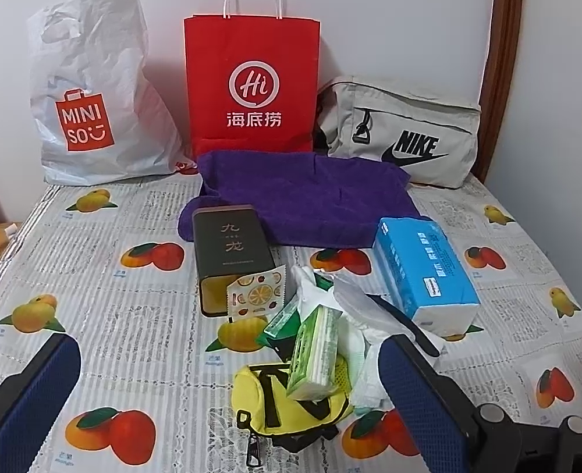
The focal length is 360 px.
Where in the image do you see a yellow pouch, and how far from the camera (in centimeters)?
(283, 407), 28.4 centimeters

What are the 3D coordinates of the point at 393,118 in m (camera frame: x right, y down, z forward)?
(0.196, -0.216, 0.626)

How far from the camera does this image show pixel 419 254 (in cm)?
40.8

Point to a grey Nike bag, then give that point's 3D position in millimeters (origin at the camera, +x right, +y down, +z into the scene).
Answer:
[405, 139], at (221, -178, 635)

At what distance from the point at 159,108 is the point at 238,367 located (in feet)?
1.435

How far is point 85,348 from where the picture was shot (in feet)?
1.016

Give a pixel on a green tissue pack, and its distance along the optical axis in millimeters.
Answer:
[315,355], 274 millimeters

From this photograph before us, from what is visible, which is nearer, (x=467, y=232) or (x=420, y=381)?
(x=420, y=381)

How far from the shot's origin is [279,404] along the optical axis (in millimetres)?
285

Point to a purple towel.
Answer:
(301, 198)

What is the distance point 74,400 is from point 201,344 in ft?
0.461

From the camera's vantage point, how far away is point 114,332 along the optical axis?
0.337 meters

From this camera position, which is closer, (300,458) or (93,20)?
(300,458)

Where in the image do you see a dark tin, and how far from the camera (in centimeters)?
(231, 256), 36.3 centimeters

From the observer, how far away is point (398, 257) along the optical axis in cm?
41.0

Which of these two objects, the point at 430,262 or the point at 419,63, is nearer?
the point at 430,262

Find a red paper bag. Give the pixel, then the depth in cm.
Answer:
(251, 87), 57.1 cm

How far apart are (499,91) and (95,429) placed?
1014 millimetres

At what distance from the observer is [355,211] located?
0.553 metres

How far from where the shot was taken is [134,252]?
1.433ft

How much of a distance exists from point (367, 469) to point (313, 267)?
0.260 meters

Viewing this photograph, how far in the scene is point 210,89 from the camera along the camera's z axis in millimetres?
562

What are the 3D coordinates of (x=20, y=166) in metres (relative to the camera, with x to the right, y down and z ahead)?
(-0.624, -0.168, 0.652)
